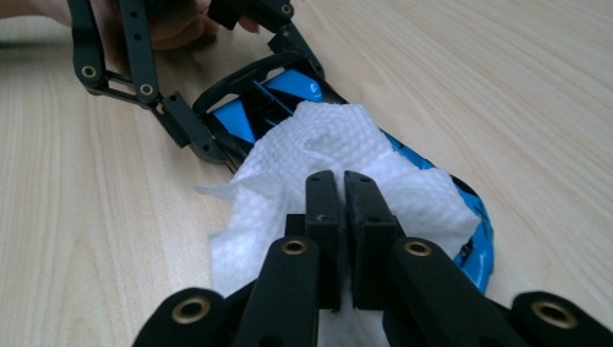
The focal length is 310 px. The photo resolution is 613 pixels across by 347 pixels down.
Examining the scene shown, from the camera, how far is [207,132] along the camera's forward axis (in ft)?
0.492

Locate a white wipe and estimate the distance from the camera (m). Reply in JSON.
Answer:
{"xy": [318, 145], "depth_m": 0.113}

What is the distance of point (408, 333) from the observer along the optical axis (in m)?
0.062

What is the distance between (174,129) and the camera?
150mm

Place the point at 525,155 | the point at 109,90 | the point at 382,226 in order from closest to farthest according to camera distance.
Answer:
the point at 382,226, the point at 109,90, the point at 525,155

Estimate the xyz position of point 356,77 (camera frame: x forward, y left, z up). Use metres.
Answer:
(0.207, -0.034, 0.064)

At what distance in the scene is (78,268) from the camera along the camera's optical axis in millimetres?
142

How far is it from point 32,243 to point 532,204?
0.239 metres

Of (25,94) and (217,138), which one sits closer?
(217,138)

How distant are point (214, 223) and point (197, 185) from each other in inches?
0.98

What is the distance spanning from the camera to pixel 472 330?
4.7 cm

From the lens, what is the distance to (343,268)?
8.1cm

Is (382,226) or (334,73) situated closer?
(382,226)

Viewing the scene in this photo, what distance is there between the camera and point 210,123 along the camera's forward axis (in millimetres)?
154

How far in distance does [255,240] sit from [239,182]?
2.7cm

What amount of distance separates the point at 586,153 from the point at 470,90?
67 mm

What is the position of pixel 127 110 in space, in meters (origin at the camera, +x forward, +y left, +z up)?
(0.204, 0.116, 0.042)

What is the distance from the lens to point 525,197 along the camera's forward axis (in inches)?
5.79
